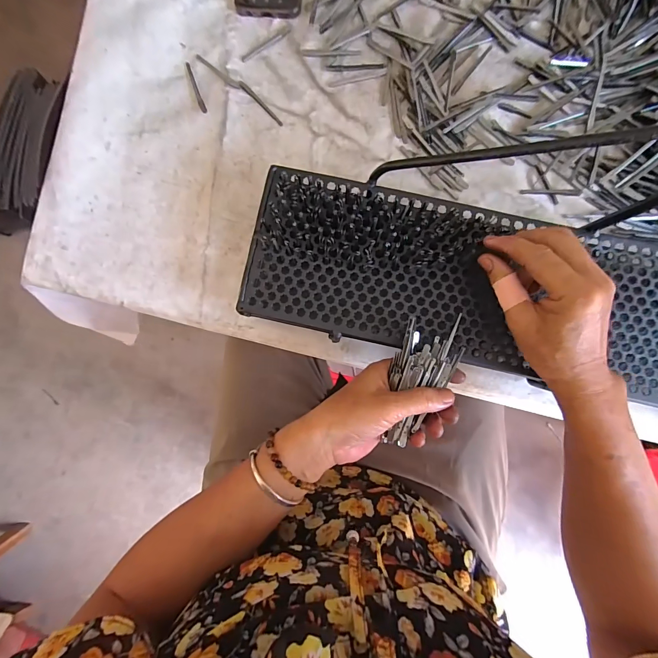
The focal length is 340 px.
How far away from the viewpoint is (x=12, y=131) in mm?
391

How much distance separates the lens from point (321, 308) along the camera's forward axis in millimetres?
313

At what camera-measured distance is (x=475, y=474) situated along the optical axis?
0.410 metres

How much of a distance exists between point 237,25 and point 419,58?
216mm

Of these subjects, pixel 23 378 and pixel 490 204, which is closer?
pixel 490 204

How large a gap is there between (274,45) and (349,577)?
53.4 cm

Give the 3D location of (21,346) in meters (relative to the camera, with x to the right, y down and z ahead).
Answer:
(-0.920, 0.051, 1.016)

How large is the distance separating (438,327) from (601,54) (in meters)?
0.360

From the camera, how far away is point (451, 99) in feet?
1.254

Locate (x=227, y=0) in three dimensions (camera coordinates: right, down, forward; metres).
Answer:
(-0.119, -0.387, 0.399)

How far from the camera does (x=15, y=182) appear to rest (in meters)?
0.395

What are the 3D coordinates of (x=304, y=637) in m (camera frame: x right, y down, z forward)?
(-0.012, 0.157, 0.173)

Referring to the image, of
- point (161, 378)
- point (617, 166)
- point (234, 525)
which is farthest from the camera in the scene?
point (161, 378)

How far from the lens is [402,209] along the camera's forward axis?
31.4 cm

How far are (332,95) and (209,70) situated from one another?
0.480ft

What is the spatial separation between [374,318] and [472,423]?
8.40 inches

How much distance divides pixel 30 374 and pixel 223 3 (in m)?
1.099

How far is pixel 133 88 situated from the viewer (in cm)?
39.5

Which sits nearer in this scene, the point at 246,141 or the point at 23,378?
the point at 246,141

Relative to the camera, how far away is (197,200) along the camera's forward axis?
38.3cm

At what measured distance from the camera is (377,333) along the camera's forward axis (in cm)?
31.2

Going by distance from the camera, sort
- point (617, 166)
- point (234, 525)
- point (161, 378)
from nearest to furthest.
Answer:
point (234, 525)
point (617, 166)
point (161, 378)

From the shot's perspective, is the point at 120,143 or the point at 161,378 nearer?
the point at 120,143
